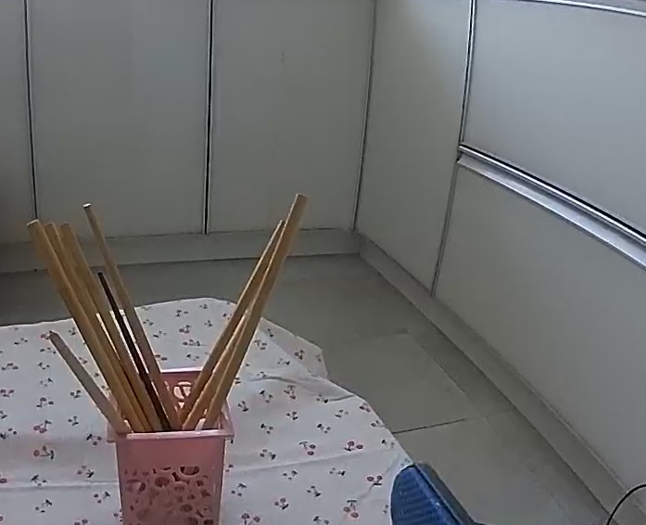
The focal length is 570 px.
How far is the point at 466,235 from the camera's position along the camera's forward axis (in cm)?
112.1

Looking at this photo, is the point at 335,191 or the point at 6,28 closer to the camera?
the point at 6,28

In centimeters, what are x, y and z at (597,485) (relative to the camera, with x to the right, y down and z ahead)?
(47.4, 33.8, 81.4)

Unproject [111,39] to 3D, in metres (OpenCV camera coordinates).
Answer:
(-0.431, -0.497, 1.120)

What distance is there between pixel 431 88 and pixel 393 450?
34.59 inches

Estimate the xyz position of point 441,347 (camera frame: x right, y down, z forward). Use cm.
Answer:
(26.3, 17.6, 122.3)

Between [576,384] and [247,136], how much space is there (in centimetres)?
90.5

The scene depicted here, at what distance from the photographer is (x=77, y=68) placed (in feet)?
3.654

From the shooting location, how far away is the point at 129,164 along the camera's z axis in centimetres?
124.9

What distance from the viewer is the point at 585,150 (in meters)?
0.816

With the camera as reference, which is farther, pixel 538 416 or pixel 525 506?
pixel 538 416

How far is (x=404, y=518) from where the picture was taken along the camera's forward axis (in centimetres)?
11.0

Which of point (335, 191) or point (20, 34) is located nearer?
point (20, 34)

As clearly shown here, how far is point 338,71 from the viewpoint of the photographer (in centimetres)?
136.4

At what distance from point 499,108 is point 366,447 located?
72.3cm

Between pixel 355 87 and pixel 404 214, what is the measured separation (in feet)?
1.129

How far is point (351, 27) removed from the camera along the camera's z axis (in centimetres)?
133.1

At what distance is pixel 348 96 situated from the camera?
140.0 centimetres

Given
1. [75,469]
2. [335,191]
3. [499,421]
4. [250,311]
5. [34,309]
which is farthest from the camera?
[335,191]

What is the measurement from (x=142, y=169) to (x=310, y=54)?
0.490m

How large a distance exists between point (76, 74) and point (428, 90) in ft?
2.491

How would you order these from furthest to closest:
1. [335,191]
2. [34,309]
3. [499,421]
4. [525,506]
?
[335,191] → [34,309] → [499,421] → [525,506]

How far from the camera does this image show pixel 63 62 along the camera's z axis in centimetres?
109.4
